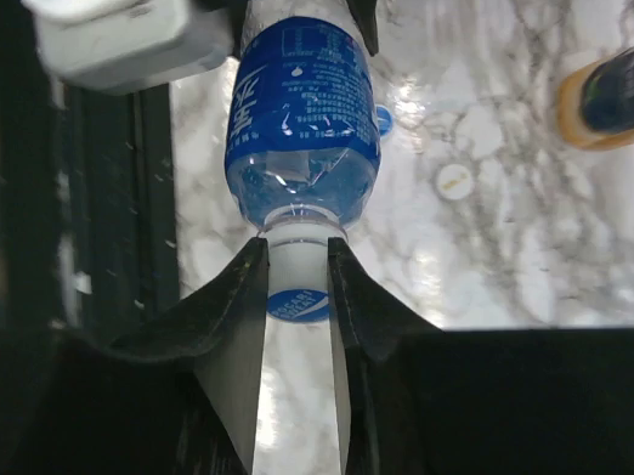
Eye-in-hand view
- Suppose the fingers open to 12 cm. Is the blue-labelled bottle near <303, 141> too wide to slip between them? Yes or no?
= No.
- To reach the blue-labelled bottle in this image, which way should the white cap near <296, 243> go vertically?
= up
